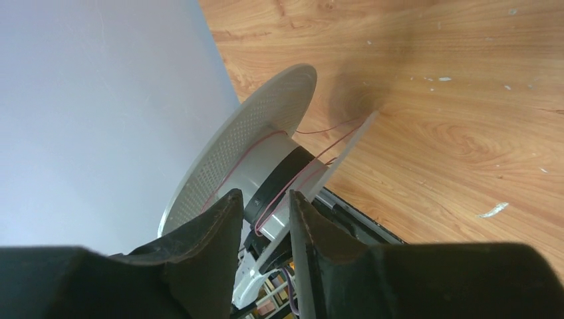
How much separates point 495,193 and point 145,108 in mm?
626

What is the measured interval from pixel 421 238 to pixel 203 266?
29.6 centimetres

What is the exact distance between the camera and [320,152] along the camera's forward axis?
42.1cm

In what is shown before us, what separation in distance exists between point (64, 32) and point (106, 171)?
0.920 feet

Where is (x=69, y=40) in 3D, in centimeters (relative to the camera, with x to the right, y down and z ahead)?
(-38.9, -21.7, 52.4)

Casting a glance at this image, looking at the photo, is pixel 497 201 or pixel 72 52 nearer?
pixel 497 201

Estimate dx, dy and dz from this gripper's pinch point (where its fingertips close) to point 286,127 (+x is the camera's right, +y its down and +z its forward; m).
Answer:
(0.013, -0.045, 0.105)

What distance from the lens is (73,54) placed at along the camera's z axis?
0.533 meters

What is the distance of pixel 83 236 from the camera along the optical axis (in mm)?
650

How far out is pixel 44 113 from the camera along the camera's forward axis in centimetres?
54.4

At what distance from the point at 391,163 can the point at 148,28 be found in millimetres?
541

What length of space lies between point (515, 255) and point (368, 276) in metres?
0.016

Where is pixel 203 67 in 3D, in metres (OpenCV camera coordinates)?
(-0.170, -0.204, 0.643)

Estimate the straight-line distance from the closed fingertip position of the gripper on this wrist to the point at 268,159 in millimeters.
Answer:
66

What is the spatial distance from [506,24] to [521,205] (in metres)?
0.118

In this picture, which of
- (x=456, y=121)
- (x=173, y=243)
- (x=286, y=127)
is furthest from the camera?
(x=286, y=127)

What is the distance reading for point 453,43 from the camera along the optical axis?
17.4cm

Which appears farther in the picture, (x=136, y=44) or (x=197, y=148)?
(x=197, y=148)

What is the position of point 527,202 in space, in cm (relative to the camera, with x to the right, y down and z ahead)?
(16.1, 2.9, 18.4)

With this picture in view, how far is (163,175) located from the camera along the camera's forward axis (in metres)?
0.687

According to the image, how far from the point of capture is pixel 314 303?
0.066m

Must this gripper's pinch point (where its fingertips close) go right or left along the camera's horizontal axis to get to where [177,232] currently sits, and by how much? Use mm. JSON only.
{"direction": "left", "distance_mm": 25}

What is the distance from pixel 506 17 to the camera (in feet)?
0.474

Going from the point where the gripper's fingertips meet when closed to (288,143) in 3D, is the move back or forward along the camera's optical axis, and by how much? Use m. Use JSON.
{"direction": "forward", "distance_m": 0.076}

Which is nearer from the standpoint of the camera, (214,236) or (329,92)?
(214,236)

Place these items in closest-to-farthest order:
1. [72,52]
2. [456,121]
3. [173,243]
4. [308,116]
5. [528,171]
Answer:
[173,243]
[528,171]
[456,121]
[308,116]
[72,52]

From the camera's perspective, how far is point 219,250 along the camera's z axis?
94 millimetres
